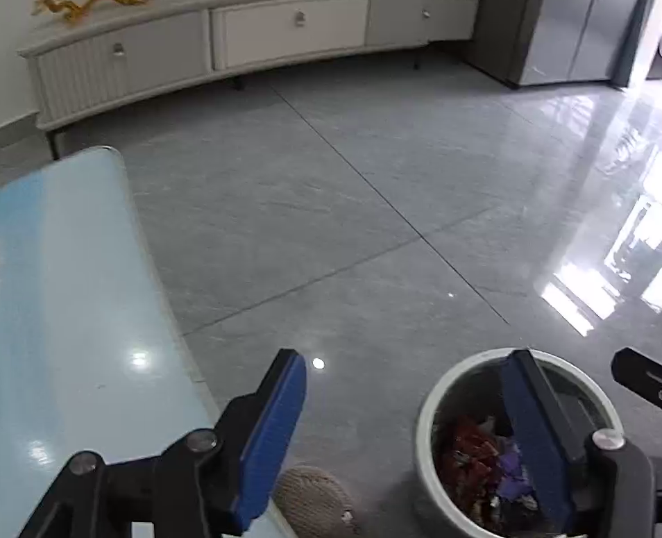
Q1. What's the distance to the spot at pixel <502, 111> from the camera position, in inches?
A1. 59.7 in.

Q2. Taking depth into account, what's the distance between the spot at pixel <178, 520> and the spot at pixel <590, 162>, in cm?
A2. 162.7 cm.

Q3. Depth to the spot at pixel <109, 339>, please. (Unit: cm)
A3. 25.4 cm.

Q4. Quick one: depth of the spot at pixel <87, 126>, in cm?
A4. 136.5 cm.

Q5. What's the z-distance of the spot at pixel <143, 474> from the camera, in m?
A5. 0.080 m.

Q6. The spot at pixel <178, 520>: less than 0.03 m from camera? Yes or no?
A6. No.

